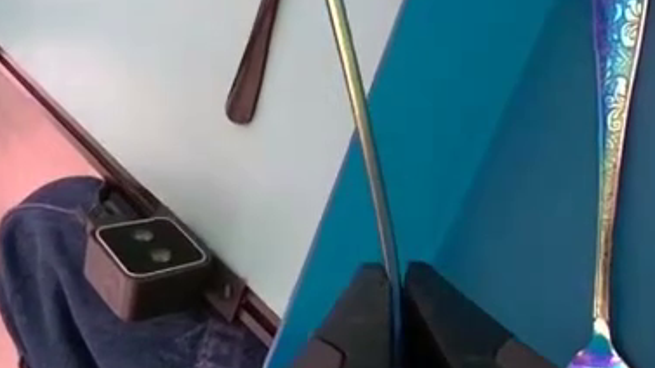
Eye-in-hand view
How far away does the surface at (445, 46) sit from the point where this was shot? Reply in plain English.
Looking through the camera, the surface at (445, 46) is about 16.3 centimetres away.
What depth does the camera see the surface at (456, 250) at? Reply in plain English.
The distance from the camera to the surface at (456, 250) is 21.3 centimetres.
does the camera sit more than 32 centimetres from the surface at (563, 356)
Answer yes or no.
no
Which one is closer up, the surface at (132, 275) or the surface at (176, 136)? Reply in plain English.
Measured from the camera, the closer of the surface at (132, 275) and the surface at (176, 136) is the surface at (132, 275).
